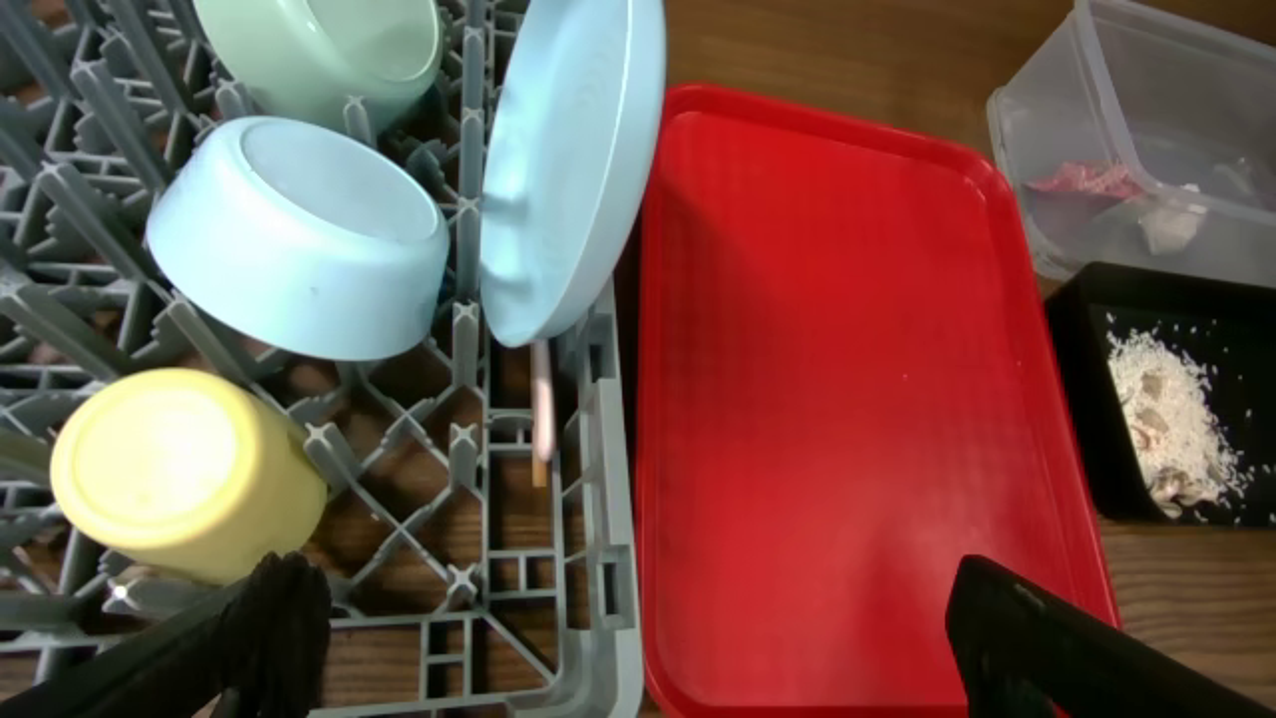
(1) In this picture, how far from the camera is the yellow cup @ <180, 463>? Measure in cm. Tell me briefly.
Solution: From the lens, the yellow cup @ <180, 463> is about 20 centimeters away.
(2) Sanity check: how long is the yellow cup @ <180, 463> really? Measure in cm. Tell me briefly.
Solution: Lengthwise, the yellow cup @ <180, 463> comes in at around 9 centimeters.
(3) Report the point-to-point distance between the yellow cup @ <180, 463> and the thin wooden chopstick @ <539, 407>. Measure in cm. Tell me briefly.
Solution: The yellow cup @ <180, 463> and the thin wooden chopstick @ <539, 407> sit about 15 centimeters from each other.
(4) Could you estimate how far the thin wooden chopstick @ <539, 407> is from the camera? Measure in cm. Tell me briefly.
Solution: The camera is separated from the thin wooden chopstick @ <539, 407> by 31 centimeters.
